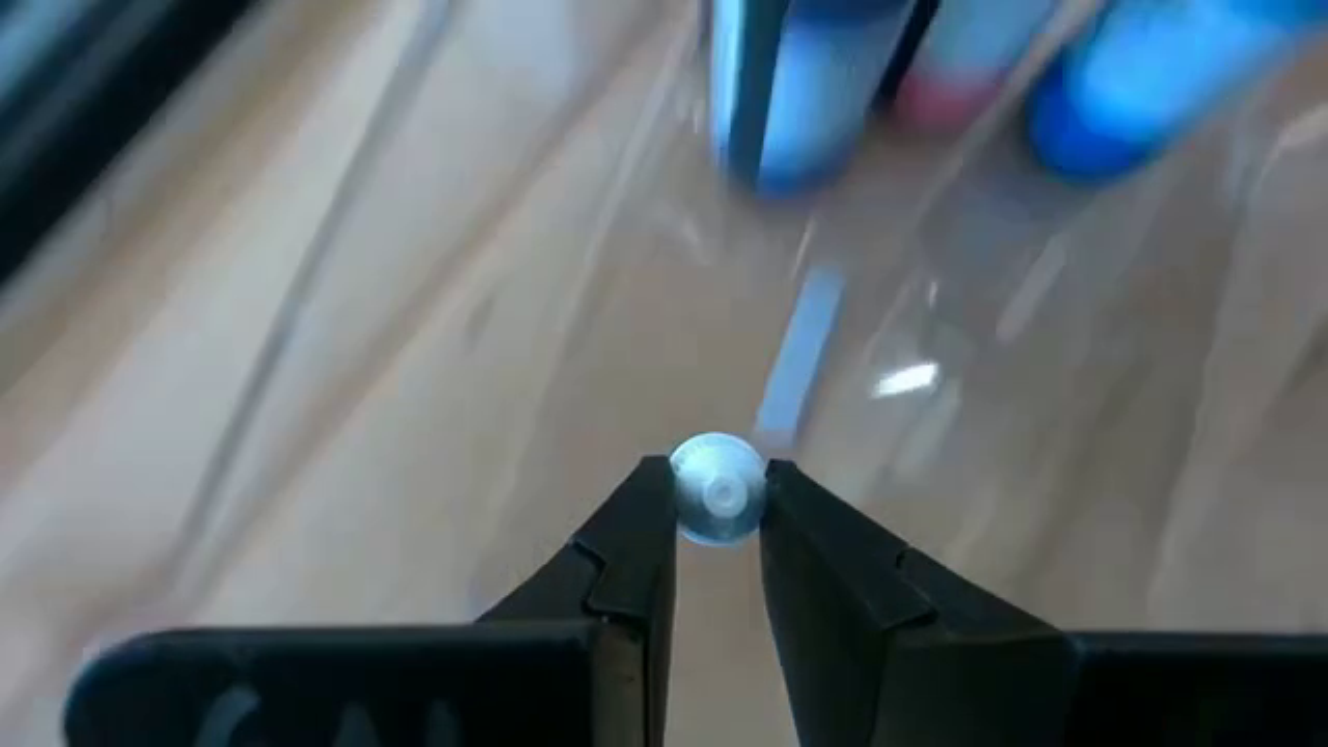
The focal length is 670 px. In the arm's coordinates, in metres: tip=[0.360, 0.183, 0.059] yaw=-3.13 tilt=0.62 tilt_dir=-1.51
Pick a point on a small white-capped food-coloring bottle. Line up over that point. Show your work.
Small white-capped food-coloring bottle: at (721, 492)
Where the gripper would land: (731, 496)
Gap right in the image ≈ -0.002 m
Gap up in the image ≈ -0.001 m
Image right, in the arm's axes = (cos(yaw), sin(yaw)) = (cos(-3.13), sin(-3.13)) = (-1.000, -0.012)
Image up, in the arm's axes = (-sin(yaw), cos(yaw)) = (0.012, -1.000)
Move = gap right × image right + gap up × image up = -0.002 × (-1.000, -0.012) + (-0.001) × (0.012, -1.000) = (0.002, 0.001) m
Target = tip + move = (0.360, 0.183) + (0.002, 0.001) = (0.362, 0.184) m
Distance to move = √(0.002² + 0.001²) = 0.002 m
Already lined up (within 0.02 m)? 0.002 < 0.02, so yes
